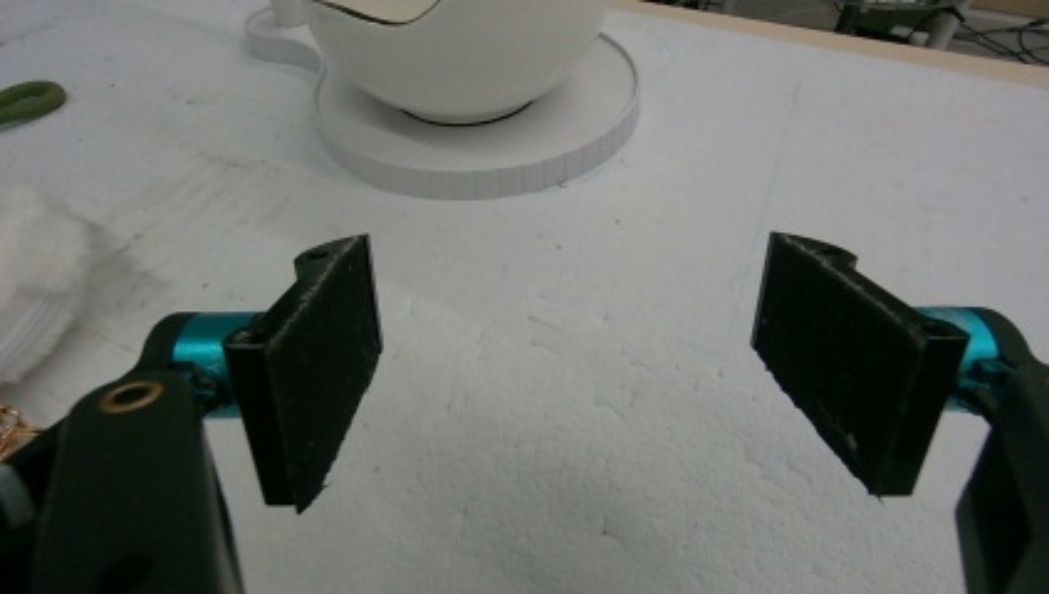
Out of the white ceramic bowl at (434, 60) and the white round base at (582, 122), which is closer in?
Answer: the white ceramic bowl
